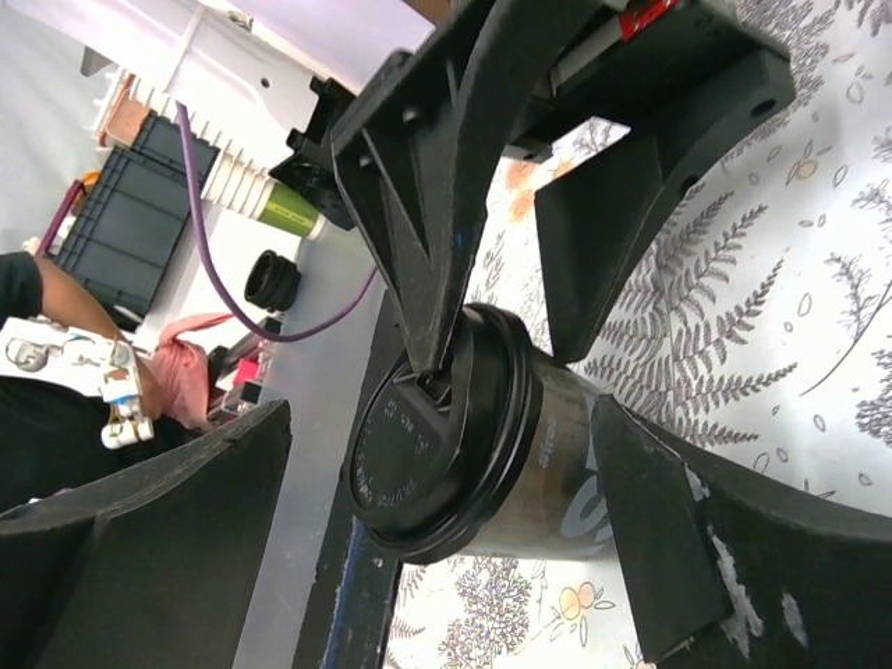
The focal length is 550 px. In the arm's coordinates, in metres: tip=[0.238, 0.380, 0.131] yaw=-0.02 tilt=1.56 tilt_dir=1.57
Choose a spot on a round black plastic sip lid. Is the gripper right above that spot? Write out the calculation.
Round black plastic sip lid: at (438, 452)
Where the gripper would land: (479, 426)
Gap right in the picture ~ -0.015 m
Gap up in the picture ~ -0.002 m
Picture right, in the arm's axes = (cos(yaw), sin(yaw)) = (cos(-0.02), sin(-0.02)) = (1.000, -0.020)
Picture up, in the arm's axes = (-sin(yaw), cos(yaw)) = (0.020, 1.000)
Move = gap right * picture right + gap up * picture up = -0.015 * (1.000, -0.020) + (-0.002) * (0.020, 1.000) = (-0.015, -0.002) m
New position = tip + move = (0.238, 0.380) + (-0.015, -0.002) = (0.223, 0.378) m
Length of the move = sqrt((-0.015)**2 + (-0.002)**2) = 0.015 m
Lined up (within 0.02 m)? 0.015 < 0.02, so yes
